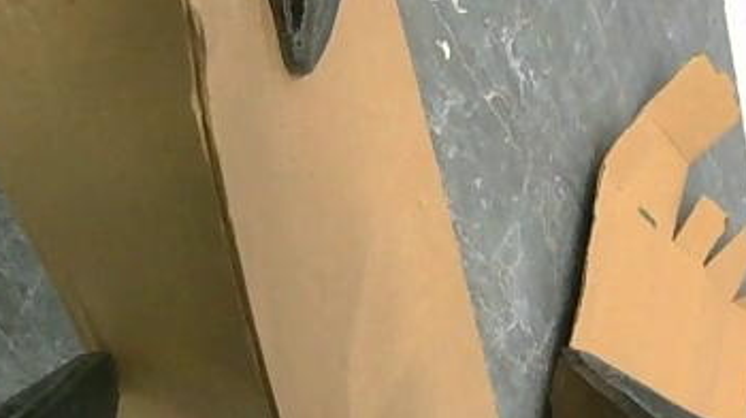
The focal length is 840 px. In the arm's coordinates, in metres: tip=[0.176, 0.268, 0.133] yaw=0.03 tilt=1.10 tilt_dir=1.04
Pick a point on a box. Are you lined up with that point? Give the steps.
Box: pixel (94, 101)
Where the gripper would land if lowered vertically: (331, 372)
Offset right in the picture ≈ -0.044 m
Offset up in the picture ≈ 0.043 m
Picture right, in the arm's axes = (cos(yaw), sin(yaw)) = (cos(0.03), sin(0.03)) = (1.000, 0.030)
Picture up, in the arm's axes = (-sin(yaw), cos(yaw)) = (-0.030, 1.000)
Move = offset right × picture right + offset up × picture up = -0.044 × (1.000, 0.030) + 0.043 × (-0.030, 1.000) = (-0.045, 0.042) m
New position = tip + move = (0.176, 0.268) + (-0.045, 0.042) = (0.131, 0.310) m
Length of the move = √((-0.045)² + 0.042²) = 0.062 m
Lined up (within 0.02 m)? 0.062 ≥ 0.02, so no
